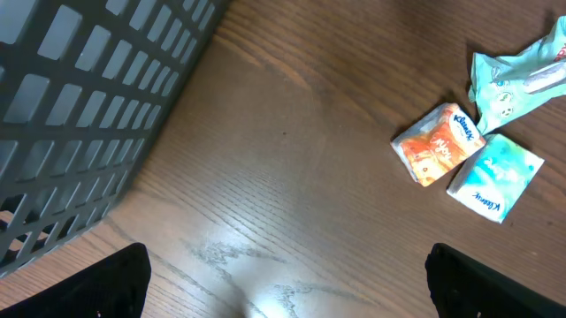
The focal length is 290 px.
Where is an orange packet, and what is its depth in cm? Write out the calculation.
Pixel: (443, 140)
Edges: (406, 165), (471, 119)
Span in the image = √((471 − 406)² + (165 − 119)²) = 80 px
Actual span ≈ 7.5 cm
Distance from the camera = focal length × actual span / span in the image = 290 × 7.5 / 80 = 27.2 cm
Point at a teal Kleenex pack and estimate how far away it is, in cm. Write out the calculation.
Pixel: (496, 173)
Edges: (472, 209), (516, 145)
Span in the image = √((516 − 472)² + (209 − 145)²) = 78 px
Actual span ≈ 7.4 cm
Distance from the camera = focal length × actual span / span in the image = 290 × 7.4 / 78 = 27.5 cm
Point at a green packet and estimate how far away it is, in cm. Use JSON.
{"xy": [517, 80], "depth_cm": 26.2}
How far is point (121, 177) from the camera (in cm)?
28.0
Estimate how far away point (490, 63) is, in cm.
26.9
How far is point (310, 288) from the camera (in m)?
0.32
